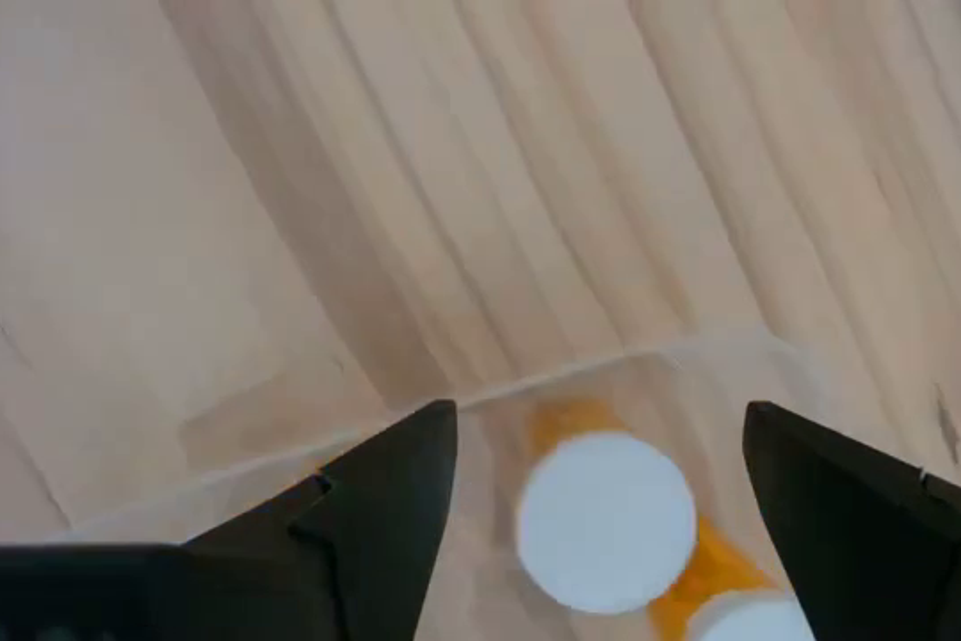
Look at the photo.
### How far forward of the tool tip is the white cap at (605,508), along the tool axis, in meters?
Roughly 0.025 meters ahead of the tips.

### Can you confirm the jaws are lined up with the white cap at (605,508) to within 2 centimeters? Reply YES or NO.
NO

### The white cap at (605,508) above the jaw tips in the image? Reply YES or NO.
NO.

